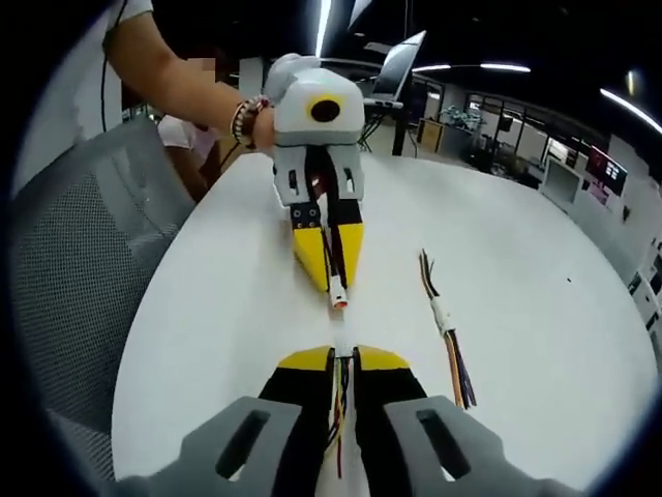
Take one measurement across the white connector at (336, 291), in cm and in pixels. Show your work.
Actual span: about 2.5 cm
Endpoints: (333, 275), (340, 308)
Span in the image = sqrt((340 - 333)^2 + (308 - 275)^2) = 34 px
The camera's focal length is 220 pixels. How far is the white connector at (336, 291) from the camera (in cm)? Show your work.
Depth = focal length * actual span / span in the image = 220 * 2.5 / 34 = 16.2 cm
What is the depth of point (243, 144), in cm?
22.0
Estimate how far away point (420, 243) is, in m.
0.249
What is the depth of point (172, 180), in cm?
24.3
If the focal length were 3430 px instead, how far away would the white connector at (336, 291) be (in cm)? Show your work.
Depth = focal length * actual span / span in the image = 3430 * 2.5 / 34 = 252.2 cm
